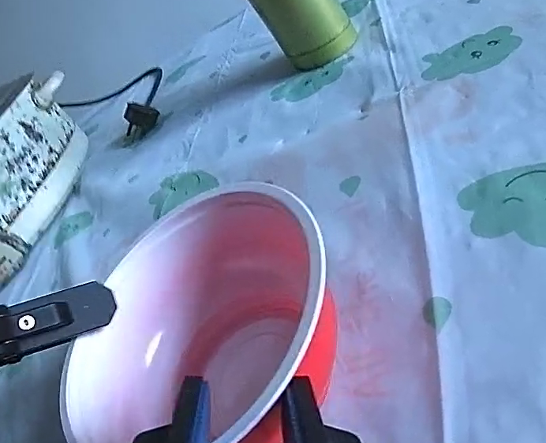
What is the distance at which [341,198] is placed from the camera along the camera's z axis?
0.235 m

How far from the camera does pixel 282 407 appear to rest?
0.370 ft

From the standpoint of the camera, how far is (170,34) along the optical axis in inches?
68.77

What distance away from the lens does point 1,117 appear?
40.4cm

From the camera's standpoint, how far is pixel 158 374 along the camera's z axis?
19.6cm

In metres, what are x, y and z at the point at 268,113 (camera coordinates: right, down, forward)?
(-0.003, -0.078, 0.342)

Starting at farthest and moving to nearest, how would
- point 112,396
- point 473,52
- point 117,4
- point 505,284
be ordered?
point 117,4
point 473,52
point 112,396
point 505,284

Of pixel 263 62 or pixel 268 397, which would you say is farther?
pixel 263 62

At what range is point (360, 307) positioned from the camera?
18.4 cm

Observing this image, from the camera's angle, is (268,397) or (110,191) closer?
(268,397)

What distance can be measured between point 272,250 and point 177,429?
99 mm

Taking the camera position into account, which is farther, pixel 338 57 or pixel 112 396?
pixel 338 57

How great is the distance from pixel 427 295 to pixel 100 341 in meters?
0.131

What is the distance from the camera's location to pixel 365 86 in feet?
0.966

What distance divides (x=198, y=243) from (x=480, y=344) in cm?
11.9

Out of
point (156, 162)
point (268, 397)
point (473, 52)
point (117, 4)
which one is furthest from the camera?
point (117, 4)

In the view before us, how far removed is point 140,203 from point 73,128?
0.695 feet

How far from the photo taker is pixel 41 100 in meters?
0.454

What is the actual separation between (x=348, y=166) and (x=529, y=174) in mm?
96

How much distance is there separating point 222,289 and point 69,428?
0.086 meters

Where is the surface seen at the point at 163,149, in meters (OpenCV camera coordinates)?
(-0.094, -0.063, 0.410)

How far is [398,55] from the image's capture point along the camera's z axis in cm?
29.9

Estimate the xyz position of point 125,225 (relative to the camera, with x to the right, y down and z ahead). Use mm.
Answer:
(-109, 2, 349)
